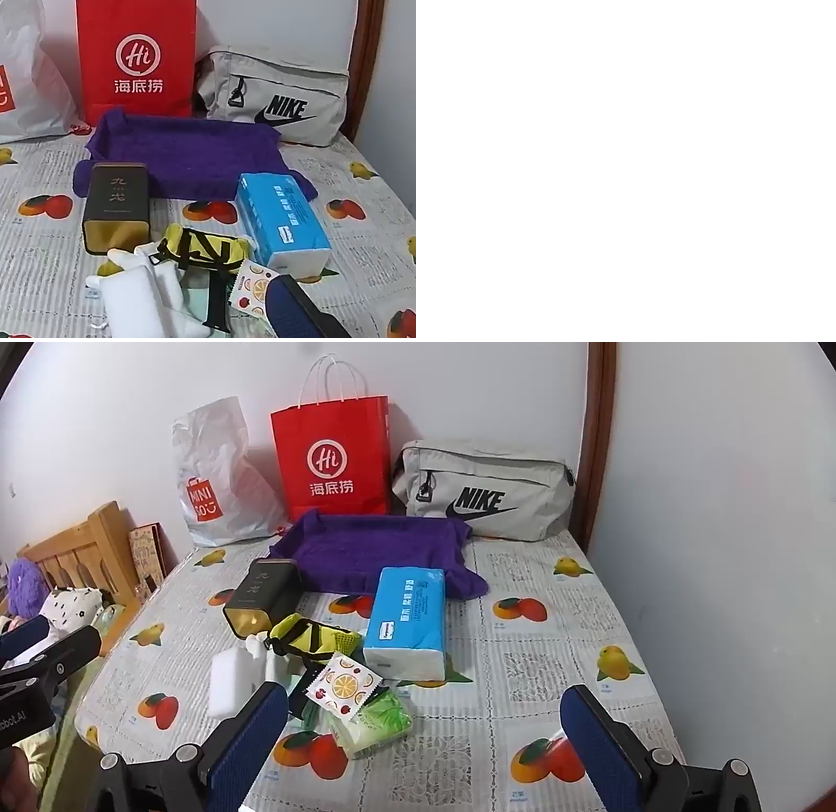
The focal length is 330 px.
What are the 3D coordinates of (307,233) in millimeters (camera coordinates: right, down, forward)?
(127, 78, 400)

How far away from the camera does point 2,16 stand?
421mm

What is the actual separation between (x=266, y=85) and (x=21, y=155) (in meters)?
0.504

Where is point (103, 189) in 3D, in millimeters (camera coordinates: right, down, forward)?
(-131, 27, 402)

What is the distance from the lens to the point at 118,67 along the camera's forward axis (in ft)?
1.994

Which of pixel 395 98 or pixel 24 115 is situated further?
pixel 395 98

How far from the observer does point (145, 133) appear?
2.119ft

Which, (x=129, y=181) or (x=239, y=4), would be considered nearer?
(x=129, y=181)

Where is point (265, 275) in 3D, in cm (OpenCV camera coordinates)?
(7.0, 11.9, 36.2)

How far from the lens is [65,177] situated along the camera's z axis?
0.508 metres

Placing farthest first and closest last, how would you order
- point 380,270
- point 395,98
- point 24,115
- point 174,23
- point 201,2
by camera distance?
point 395,98
point 201,2
point 174,23
point 24,115
point 380,270

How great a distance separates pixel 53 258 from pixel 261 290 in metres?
0.256

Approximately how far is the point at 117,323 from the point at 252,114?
51.1 cm

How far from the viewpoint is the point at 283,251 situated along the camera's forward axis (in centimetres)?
37.3

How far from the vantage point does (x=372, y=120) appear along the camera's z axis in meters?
0.859

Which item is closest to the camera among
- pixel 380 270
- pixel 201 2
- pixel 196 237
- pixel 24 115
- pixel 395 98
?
pixel 196 237

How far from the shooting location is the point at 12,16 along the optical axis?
1.414 ft

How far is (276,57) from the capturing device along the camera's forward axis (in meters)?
0.686

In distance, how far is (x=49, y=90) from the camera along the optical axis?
545 mm

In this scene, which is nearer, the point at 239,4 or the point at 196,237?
the point at 196,237

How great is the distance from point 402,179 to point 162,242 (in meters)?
0.690

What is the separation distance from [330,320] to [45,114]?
23.64 inches

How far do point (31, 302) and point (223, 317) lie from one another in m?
0.214
